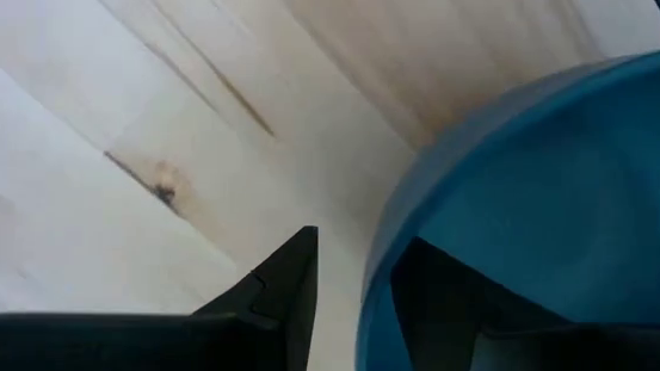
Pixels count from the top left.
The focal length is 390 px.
<question>How far apart, point to point, are point (174, 2) and point (247, 153)?
1. 10.4 inches 2. 5.0 inches 3. 21.6 inches 4. 2.4 inches</question>
<answer>4</answer>
<question>Checking: how far is the blue-looking bowl at (551, 209) from my camera right now?
1. 9.9 inches 2. 6.3 inches</question>
<answer>2</answer>
<question>How much is the distance from the blue-looking bowl at (551, 209) to point (98, 110)?
1. 11.9 inches 2. 7.3 inches</question>
<answer>2</answer>
<question>Say the depth of point (586, 290).
1. 0.7 inches 2. 3.1 inches 3. 1.4 inches 4. 6.6 inches</question>
<answer>4</answer>
<question>depth of point (277, 48)
1. 10.1 inches 2. 5.6 inches 3. 18.2 inches</question>
<answer>2</answer>
<question>Please compute the straight-line distance between point (446, 35) and point (586, 290).
1. 3.2 inches 2. 4.8 inches</question>
<answer>2</answer>
